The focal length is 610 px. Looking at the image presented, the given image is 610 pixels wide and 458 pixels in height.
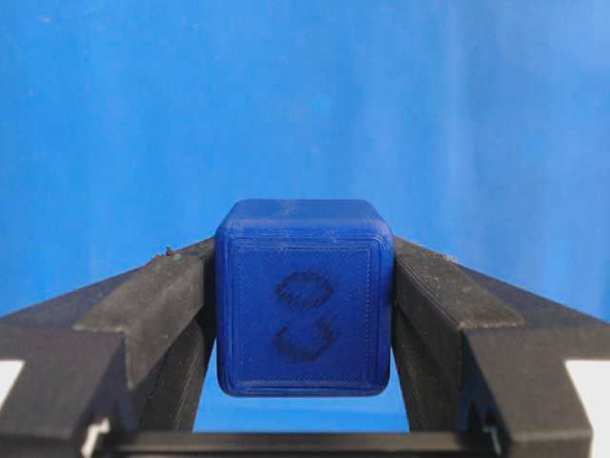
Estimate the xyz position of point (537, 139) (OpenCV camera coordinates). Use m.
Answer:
(0.152, -0.054, 0.380)

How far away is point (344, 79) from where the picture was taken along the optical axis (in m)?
0.371

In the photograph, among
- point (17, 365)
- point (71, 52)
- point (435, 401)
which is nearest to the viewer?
point (17, 365)

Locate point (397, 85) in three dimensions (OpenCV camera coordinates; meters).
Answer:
(0.064, -0.086, 0.373)

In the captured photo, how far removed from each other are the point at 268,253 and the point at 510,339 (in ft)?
0.187

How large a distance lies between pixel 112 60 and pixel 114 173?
6.8 centimetres

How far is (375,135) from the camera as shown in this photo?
377mm

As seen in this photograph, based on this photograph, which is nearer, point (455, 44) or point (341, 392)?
point (341, 392)

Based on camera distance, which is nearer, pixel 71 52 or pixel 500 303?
pixel 500 303

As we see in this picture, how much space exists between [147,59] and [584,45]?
0.268 m

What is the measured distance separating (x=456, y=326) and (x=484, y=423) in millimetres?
16

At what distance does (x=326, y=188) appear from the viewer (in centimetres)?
38.0

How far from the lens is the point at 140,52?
365 millimetres

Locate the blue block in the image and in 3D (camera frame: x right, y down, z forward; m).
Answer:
[305,298], at (0.002, 0.016, 0.133)

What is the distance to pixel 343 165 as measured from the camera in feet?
1.243

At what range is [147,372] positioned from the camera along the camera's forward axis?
0.334ft

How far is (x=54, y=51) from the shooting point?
0.363 meters

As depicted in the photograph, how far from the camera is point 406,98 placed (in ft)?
1.227
